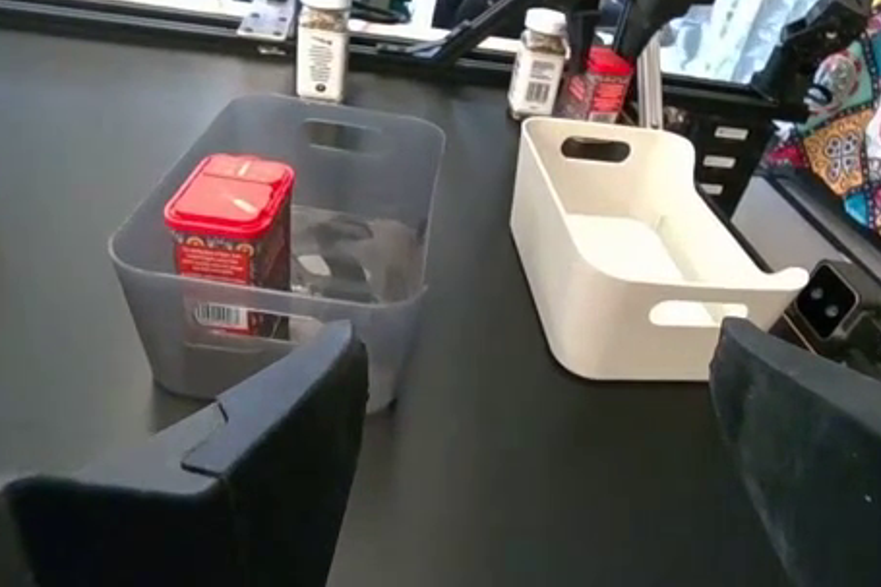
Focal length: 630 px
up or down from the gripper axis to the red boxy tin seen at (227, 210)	down
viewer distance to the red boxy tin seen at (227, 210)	29 cm
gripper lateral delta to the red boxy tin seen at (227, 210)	left 13 cm
